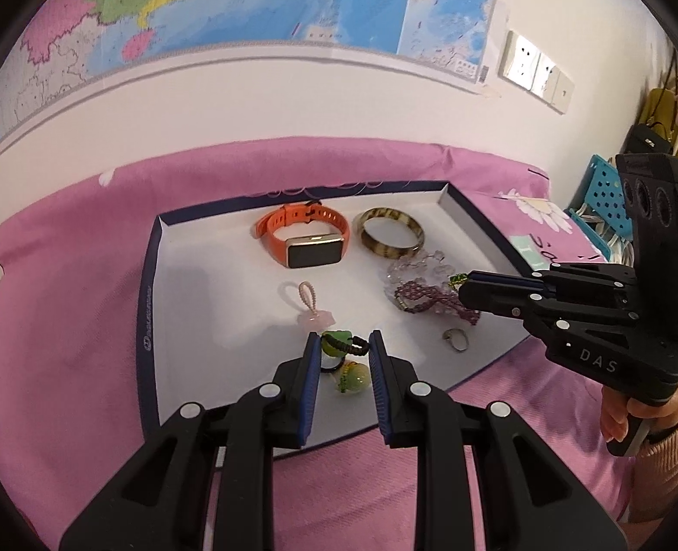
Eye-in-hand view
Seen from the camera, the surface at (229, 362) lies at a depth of 14.3 cm.
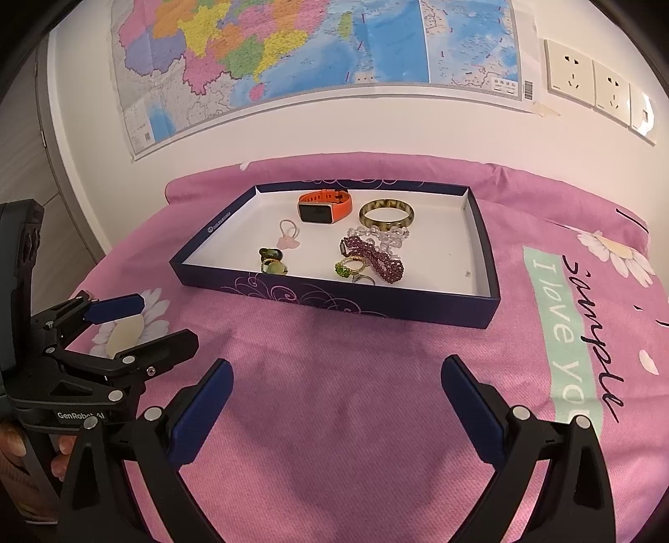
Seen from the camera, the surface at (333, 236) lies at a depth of 26.6 cm.
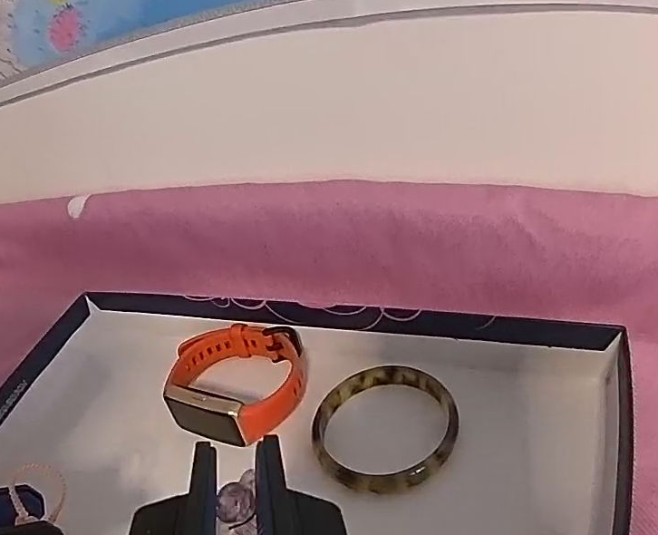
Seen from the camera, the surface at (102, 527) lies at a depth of 21.2 cm.
